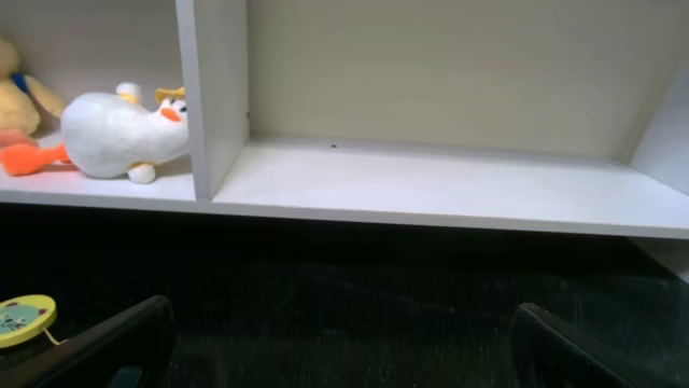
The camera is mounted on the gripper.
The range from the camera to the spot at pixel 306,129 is 20.1 inches.
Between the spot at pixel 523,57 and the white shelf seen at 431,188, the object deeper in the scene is the spot at pixel 523,57.
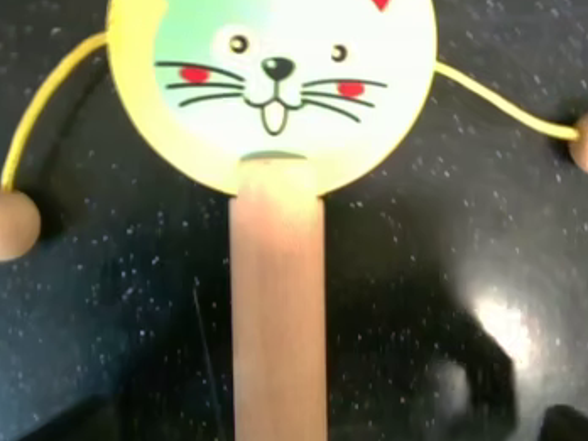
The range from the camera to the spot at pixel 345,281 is 4.0 inches.
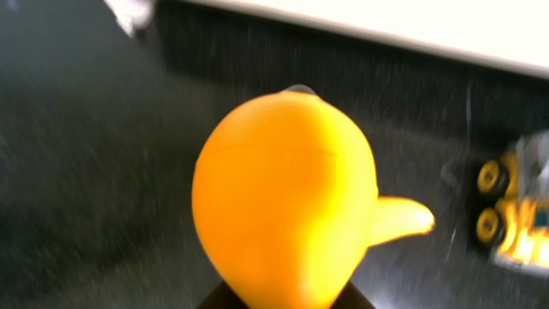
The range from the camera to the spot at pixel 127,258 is 10.4 inches.
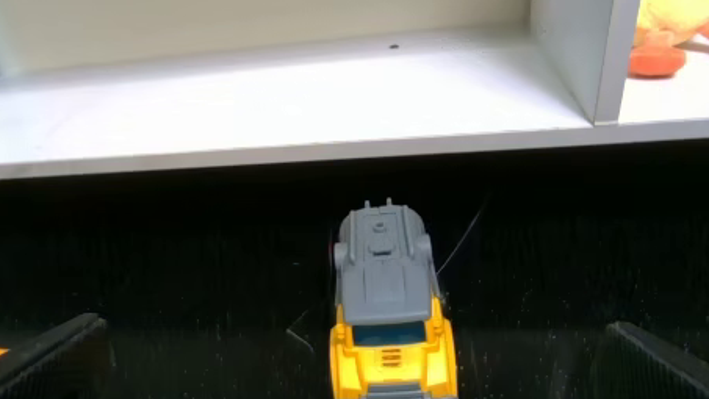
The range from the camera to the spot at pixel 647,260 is 13.3 inches.
